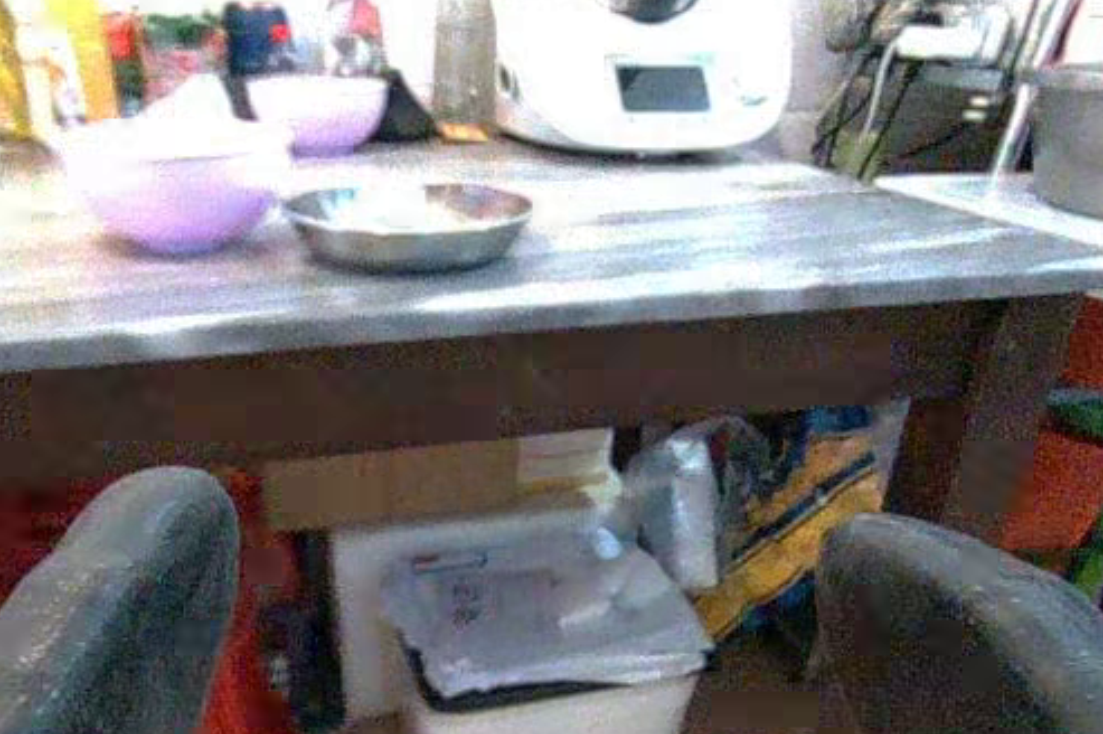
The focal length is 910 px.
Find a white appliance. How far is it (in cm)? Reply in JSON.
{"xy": [636, 45], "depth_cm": 87.0}
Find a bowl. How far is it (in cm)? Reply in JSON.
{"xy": [330, 113], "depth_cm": 86.6}
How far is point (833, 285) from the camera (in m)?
0.514
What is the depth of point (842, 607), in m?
0.097
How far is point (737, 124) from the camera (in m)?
0.864
